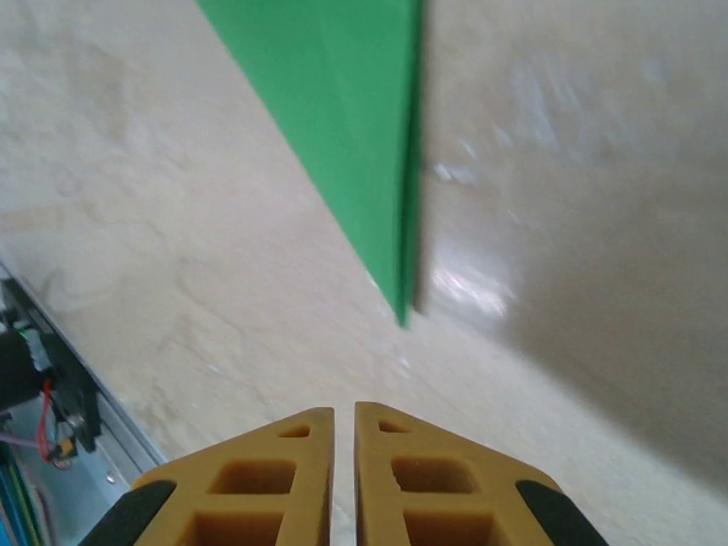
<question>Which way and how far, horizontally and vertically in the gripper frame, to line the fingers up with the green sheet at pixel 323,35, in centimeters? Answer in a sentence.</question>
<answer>The sideways and vertical offset from the gripper's axis to the green sheet at pixel 323,35 is 0.6 centimeters left and 6.7 centimeters up.</answer>
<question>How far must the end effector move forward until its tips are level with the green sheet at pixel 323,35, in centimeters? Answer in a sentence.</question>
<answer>Only counting the approach direction, the green sheet at pixel 323,35 is forward of the fingertip plane by 6.4 centimeters.</answer>
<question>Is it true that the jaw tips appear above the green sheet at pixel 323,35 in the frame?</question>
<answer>No.</answer>
